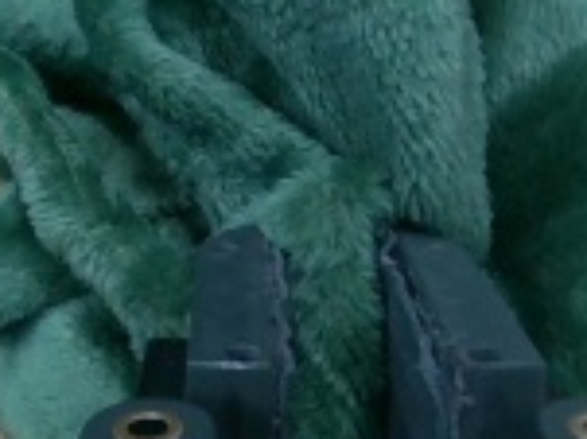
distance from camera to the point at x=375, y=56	3.8 in.
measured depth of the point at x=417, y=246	3.6 in.
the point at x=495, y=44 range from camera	4.6 in.
